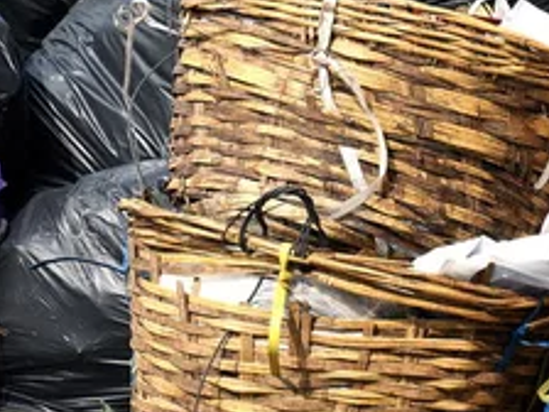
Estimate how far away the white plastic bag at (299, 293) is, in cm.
317.0
